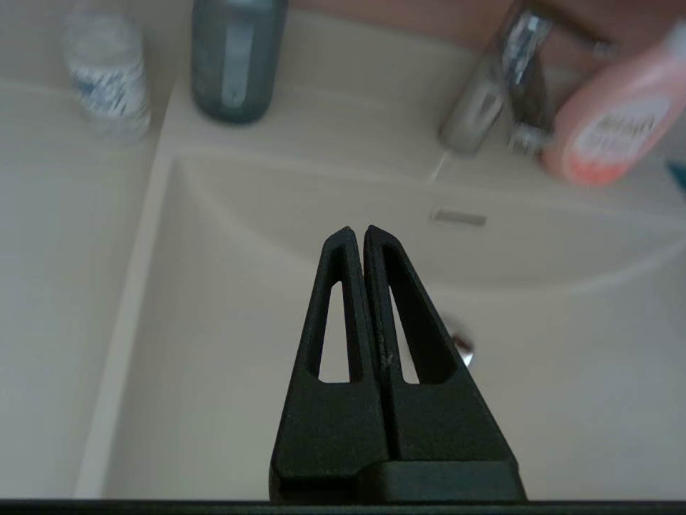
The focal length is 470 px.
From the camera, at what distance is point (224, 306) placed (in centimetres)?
44.5

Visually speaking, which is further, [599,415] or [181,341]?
[599,415]

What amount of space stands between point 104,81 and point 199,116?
3.38 inches

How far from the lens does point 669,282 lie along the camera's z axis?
0.547m

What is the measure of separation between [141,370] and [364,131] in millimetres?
323

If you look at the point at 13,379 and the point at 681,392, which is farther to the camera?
the point at 681,392

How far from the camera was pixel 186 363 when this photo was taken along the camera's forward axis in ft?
1.258

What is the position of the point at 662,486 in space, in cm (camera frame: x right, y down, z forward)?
(31.3, 22.5, 46.2)

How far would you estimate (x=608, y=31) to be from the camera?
0.486 metres

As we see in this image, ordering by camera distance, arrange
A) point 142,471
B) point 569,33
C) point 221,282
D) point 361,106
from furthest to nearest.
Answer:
point 361,106
point 221,282
point 569,33
point 142,471

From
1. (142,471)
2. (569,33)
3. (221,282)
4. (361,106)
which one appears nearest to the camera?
(142,471)

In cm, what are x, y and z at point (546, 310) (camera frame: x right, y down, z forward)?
(24.2, 6.4, 56.3)

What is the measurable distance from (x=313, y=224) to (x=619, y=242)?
353mm

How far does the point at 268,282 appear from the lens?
1.590 ft

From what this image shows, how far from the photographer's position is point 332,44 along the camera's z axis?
47.1 cm

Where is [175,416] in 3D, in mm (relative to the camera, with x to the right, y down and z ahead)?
(-133, 126, 356)

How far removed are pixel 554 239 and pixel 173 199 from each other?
1.346 ft

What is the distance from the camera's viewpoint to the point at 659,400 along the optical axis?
0.505 metres

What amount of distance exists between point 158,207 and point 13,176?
18.1 cm

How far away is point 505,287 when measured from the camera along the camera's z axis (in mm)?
567

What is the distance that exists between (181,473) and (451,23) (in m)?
0.484

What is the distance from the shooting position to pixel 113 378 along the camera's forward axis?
0.282 meters

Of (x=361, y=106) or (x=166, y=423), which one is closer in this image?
(x=166, y=423)
